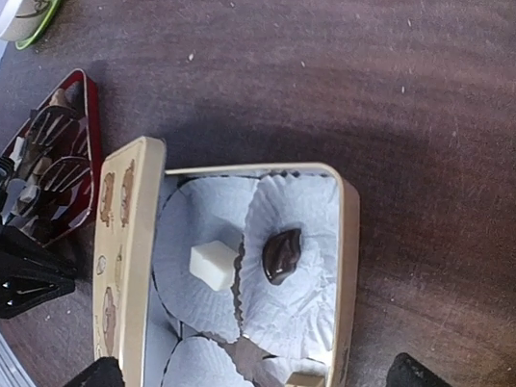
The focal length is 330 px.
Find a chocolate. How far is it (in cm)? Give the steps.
Pixel: (282, 254)
Edges: (281, 232), (281, 282)
Size in the image = 282 - 232 = 50 px
Real size ≈ 2.7 cm
Distance = focal length * real size / size in the image = 330 * 2.7 / 50 = 17.8 cm
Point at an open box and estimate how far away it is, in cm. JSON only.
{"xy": [349, 264], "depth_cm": 14.8}
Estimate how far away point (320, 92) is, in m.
0.185
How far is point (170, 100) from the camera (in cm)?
24.0
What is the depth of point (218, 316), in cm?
19.4
